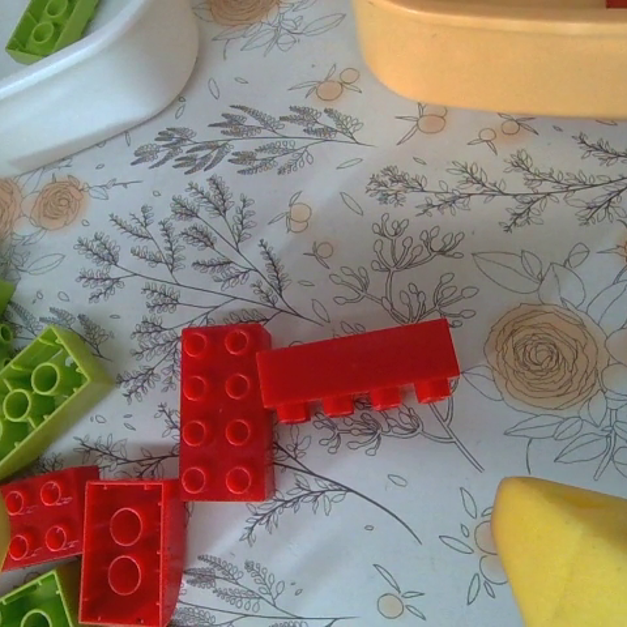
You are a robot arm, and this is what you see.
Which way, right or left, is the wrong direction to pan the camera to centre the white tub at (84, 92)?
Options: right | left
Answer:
right
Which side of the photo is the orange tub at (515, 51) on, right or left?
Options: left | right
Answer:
right
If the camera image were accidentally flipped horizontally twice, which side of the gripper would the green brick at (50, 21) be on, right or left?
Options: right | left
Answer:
left
